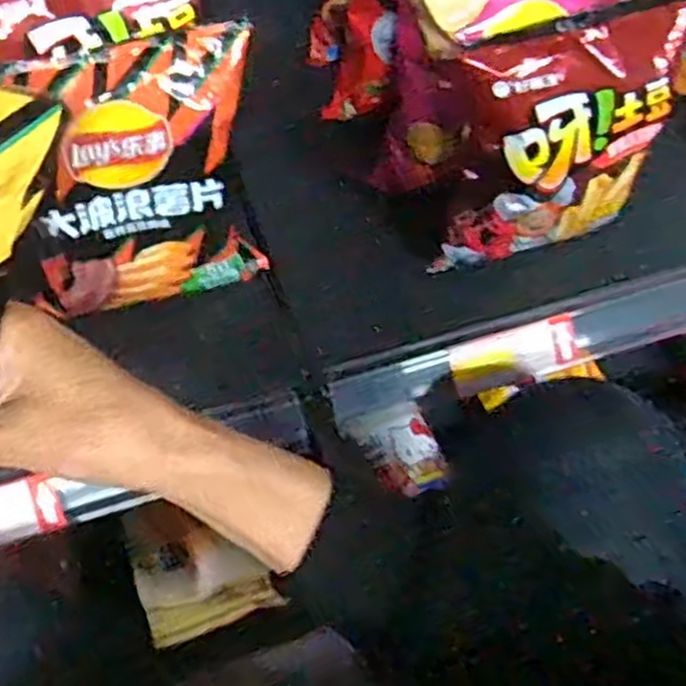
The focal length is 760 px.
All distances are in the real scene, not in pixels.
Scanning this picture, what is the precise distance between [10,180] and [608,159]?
362 millimetres

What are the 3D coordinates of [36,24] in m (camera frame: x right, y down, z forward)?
(-0.178, -0.186, 0.408)

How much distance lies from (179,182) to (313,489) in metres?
0.20

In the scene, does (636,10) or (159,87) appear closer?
(159,87)

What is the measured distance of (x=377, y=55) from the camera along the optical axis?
56.0 centimetres

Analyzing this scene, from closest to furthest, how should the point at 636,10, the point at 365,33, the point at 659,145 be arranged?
the point at 636,10
the point at 365,33
the point at 659,145

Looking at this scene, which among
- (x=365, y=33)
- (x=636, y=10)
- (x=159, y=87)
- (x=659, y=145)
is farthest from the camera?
(x=659, y=145)

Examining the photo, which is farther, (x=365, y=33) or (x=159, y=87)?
(x=365, y=33)

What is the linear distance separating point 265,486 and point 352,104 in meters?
0.37

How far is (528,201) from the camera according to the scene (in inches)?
19.32

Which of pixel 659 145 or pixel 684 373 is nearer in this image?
pixel 659 145

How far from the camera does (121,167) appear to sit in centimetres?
41.2

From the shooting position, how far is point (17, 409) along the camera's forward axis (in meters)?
0.31

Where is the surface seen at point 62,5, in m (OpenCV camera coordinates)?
(-0.163, -0.198, 0.409)

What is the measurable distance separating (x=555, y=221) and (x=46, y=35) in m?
0.34

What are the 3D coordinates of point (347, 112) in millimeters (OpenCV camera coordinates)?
(4, -187, 607)

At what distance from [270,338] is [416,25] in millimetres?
249

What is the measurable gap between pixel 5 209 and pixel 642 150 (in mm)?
384

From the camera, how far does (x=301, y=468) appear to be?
0.35m

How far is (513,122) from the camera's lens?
17.77 inches

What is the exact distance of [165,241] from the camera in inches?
18.32

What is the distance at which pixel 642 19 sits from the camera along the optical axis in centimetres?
44.6

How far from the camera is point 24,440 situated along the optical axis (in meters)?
0.31
